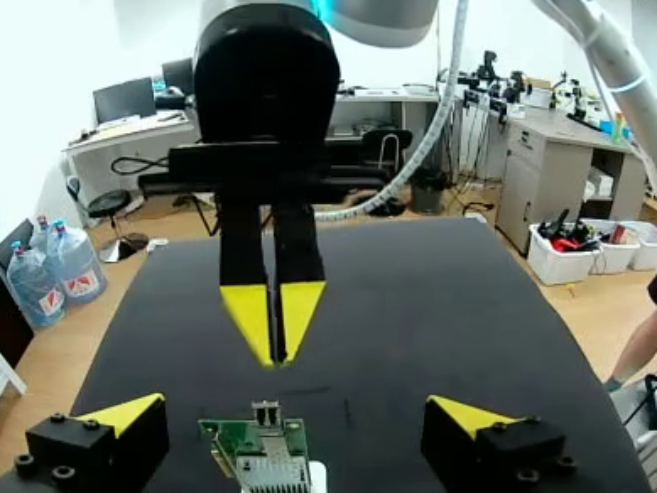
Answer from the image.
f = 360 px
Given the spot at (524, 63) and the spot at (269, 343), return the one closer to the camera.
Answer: the spot at (269, 343)
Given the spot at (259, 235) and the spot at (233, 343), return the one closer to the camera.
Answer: the spot at (259, 235)
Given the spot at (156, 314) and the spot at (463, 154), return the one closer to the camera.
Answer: the spot at (156, 314)
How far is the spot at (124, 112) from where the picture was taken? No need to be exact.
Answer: approximately 260 cm
